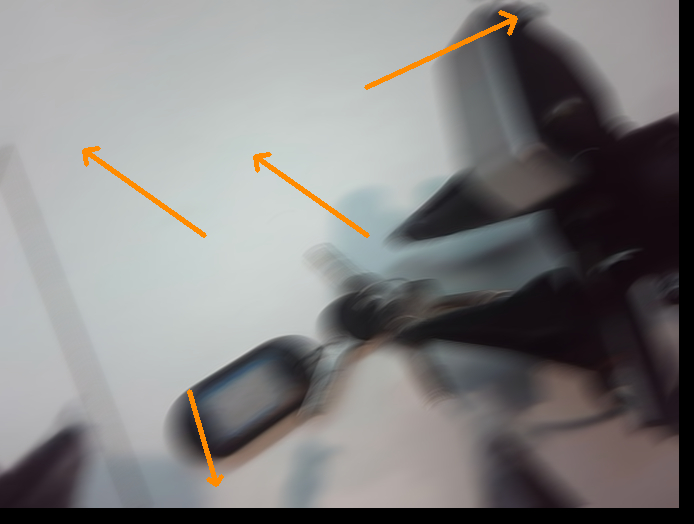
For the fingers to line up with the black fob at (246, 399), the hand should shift 2.8 cm left.
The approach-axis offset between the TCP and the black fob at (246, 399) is 10.3 cm.
